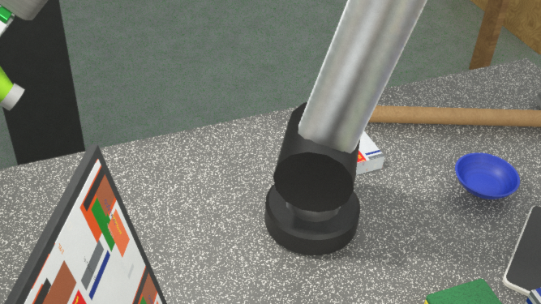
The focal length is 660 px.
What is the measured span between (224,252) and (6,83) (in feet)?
1.03

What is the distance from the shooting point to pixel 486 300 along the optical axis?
0.69 metres

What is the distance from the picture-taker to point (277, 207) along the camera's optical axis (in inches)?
30.50

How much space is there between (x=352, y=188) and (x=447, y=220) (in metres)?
0.19

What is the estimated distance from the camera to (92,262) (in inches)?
21.20

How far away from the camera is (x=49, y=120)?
176.2 cm

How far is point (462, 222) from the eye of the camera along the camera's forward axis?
2.682 ft

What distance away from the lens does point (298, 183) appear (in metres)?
0.71

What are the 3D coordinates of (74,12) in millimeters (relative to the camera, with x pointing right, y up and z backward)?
(-800, 570, -2702)

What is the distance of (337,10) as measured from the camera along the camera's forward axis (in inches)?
111.29

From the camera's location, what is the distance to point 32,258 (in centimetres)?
46.4

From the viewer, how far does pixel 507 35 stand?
8.998 ft

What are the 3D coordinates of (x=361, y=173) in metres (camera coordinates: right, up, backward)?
(0.122, -0.028, -0.876)

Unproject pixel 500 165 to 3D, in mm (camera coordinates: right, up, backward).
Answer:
(312, -19, -876)
